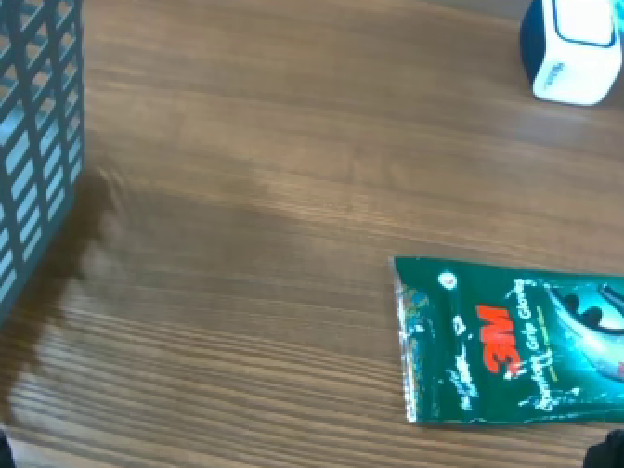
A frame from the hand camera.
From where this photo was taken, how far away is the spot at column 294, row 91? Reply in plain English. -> The depth of the spot at column 294, row 91 is 61.1 centimeters.
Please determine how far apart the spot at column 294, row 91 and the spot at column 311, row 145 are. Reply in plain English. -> Going straight from the spot at column 294, row 91 to the spot at column 311, row 145 covers 7.5 centimeters.
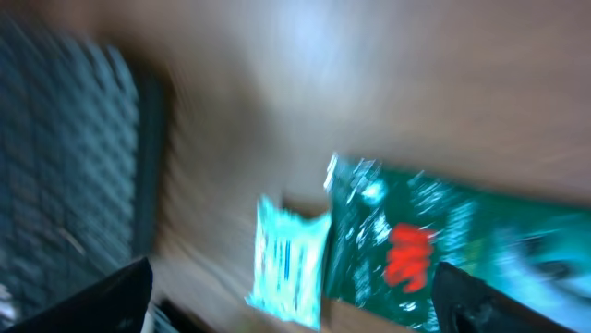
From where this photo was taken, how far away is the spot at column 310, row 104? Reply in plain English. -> The depth of the spot at column 310, row 104 is 28.1 centimeters.
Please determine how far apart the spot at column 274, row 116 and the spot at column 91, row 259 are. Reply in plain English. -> Going straight from the spot at column 274, row 116 to the spot at column 91, row 259 covers 31.1 centimeters.
